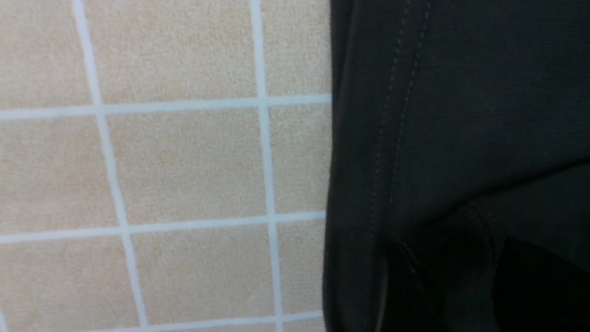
Operator: i need the depth for the spot at pixel <126, 137>
Robot: It's roughly 12.7 cm from the lens.
Operator: Does the camera see the spot at pixel <327, 64> at a greater distance than the spot at pixel <264, 264>?
Robot: no
Operator: Depth of the spot at pixel <392, 47> from the viewer?
Robot: I'd say 12.2 cm.
Operator: Along the viewing direction, how far away is the spot at pixel <41, 243>?
Robot: That's 13.6 cm.
Operator: The spot at pixel <558, 179>: less than 20 cm from camera?
Robot: yes
